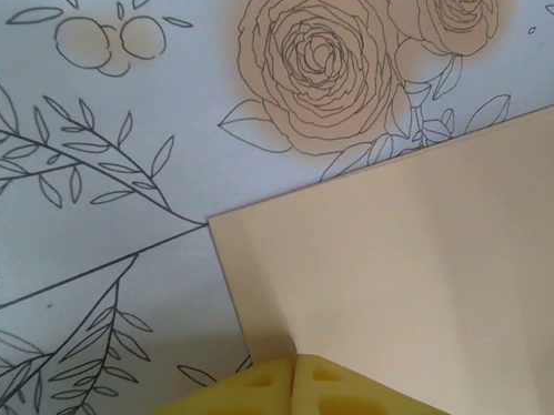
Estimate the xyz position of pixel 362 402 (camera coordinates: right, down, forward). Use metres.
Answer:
(0.014, 0.032, 0.070)

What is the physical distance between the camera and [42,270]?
0.077 metres

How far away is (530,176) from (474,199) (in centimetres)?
2.1

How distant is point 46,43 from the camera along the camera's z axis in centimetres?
7.7

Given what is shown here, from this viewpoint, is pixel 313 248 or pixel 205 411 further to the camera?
pixel 313 248

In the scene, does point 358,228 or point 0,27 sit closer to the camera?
point 0,27

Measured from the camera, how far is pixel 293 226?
0.307 feet

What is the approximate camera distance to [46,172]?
3.04 inches

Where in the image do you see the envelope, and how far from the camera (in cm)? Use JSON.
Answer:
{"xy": [423, 286], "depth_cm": 10.5}

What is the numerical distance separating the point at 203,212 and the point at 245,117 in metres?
0.021

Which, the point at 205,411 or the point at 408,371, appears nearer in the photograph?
the point at 205,411

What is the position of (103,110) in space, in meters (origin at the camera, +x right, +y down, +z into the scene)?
(-0.032, -0.018, 0.080)

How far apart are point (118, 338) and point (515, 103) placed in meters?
0.114

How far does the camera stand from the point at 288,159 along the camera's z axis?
93 mm

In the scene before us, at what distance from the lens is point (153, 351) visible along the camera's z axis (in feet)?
0.276

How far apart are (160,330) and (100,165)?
1.32 inches

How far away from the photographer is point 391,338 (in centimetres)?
10.2

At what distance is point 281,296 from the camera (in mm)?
93
